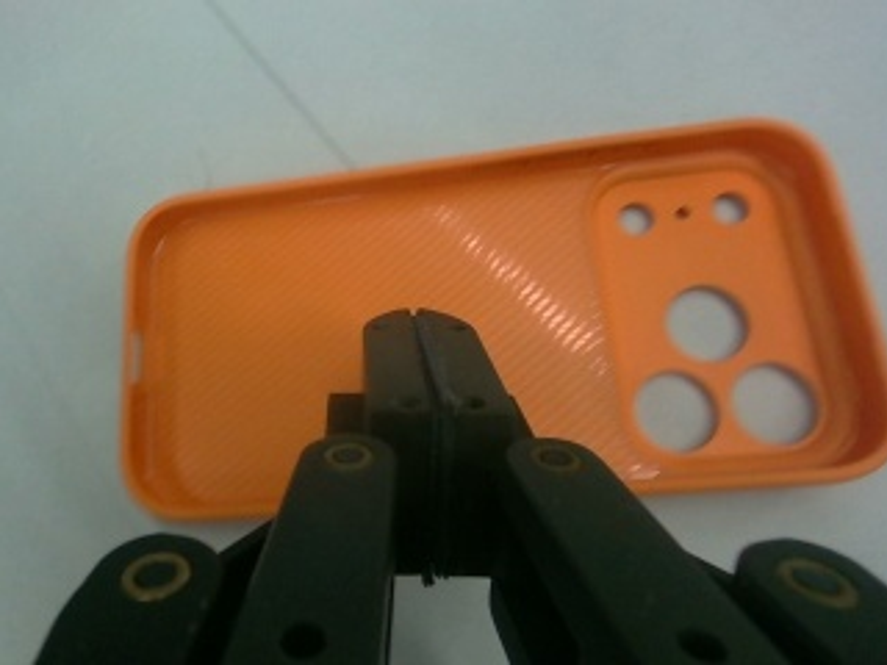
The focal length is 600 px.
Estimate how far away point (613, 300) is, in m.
0.14
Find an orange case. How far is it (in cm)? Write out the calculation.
Position in the image: (489, 239)
Endpoints: (126, 343), (865, 296)
Apparent size = √((865 - 126)² + (343 - 296)²) = 740 px
Physical size ≈ 16.4 cm
Distance from the camera = focal length · physical size / apparent size = 600 · 16.4 / 740 = 13.3 cm
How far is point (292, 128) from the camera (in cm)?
15.7
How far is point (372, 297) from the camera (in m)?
0.14
